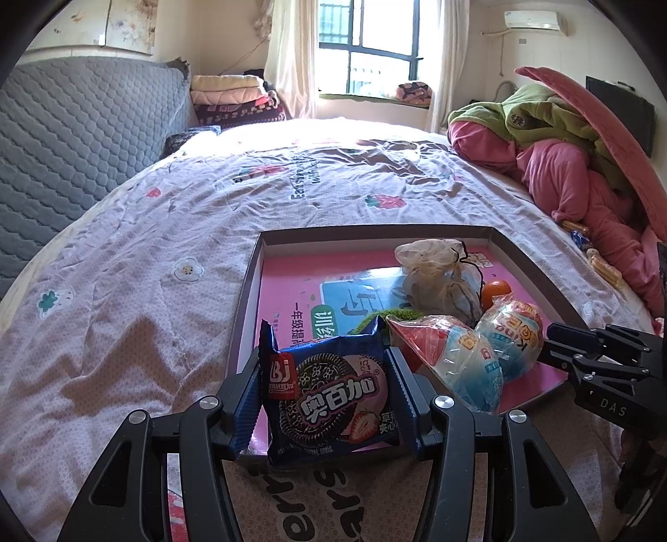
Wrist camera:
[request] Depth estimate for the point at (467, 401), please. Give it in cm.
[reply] roughly 9.2 cm
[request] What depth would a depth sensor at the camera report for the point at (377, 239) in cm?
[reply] roughly 29.0 cm
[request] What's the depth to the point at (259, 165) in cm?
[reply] roughly 52.6 cm
